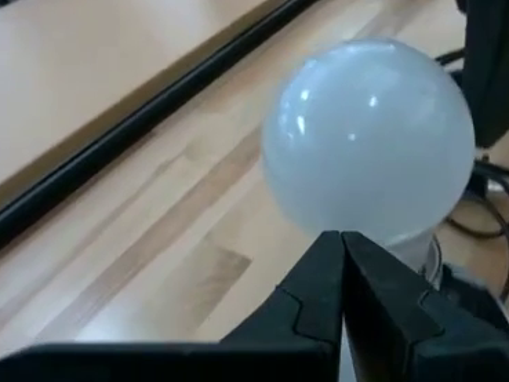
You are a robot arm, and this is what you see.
Query: lateral/vertical alignment correction for the globe at (370, 135)
Result: 0.7 centimetres to the right, 2.7 centimetres up
Query: Let me know the depth of the globe at (370, 135).
Result: 10.8 centimetres
